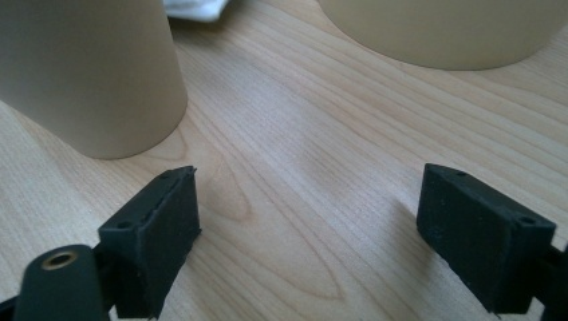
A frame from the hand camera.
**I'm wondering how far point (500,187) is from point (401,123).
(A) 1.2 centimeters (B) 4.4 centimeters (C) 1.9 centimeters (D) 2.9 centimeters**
B

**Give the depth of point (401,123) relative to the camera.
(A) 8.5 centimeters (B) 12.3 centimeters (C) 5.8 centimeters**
B

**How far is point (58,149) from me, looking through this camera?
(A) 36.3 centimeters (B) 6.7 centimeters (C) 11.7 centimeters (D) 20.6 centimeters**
C

